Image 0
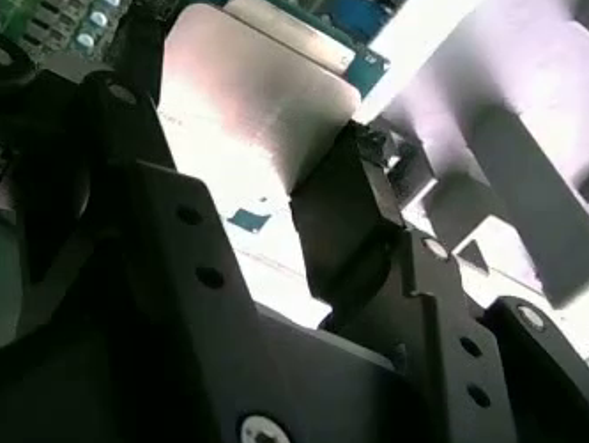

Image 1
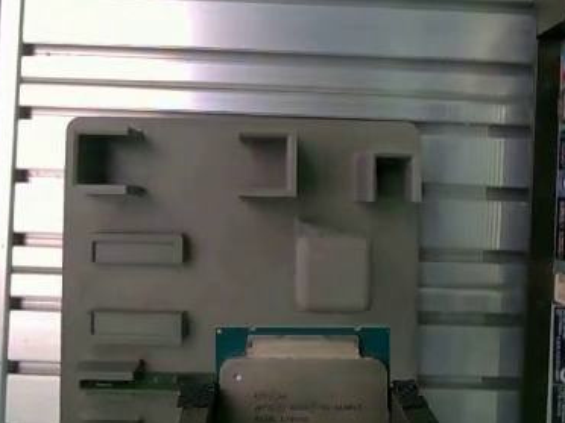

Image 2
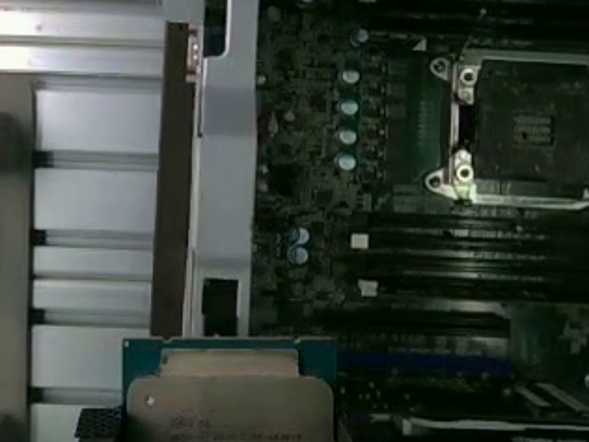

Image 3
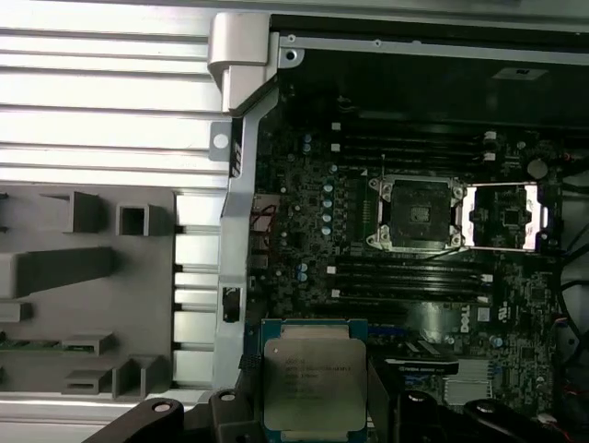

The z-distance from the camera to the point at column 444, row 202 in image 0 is 44 cm.
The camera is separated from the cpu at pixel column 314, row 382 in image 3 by 15 cm.
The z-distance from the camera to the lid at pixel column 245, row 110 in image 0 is 15 cm.
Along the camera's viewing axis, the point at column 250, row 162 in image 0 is 15 cm out.
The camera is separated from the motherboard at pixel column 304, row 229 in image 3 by 36 cm.
